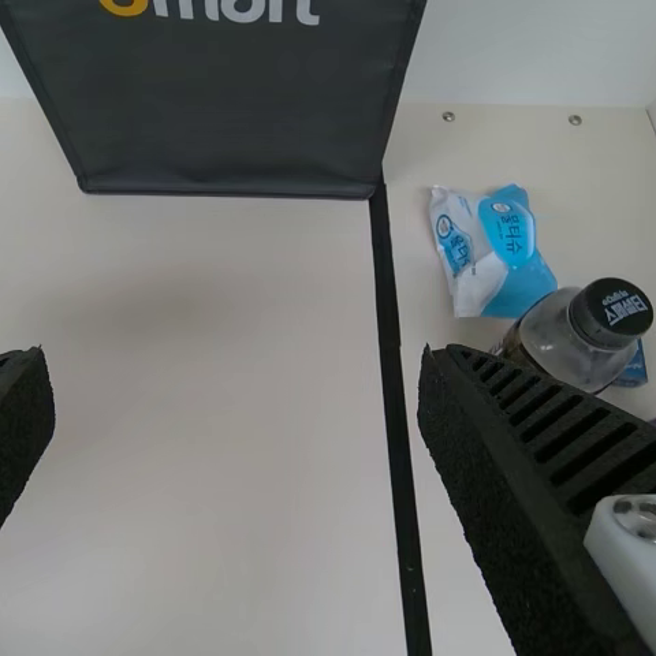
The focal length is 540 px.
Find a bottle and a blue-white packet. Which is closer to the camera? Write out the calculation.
Bottle: at (578, 335), depth ≈ 31.8 cm
Blue-white packet: at (499, 274), depth ≈ 44.0 cm
Compare the depths: 31.8 < 44.0
Closer to the camera: bottle
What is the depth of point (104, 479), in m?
0.42
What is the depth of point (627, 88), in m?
0.57
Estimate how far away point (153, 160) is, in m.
0.50
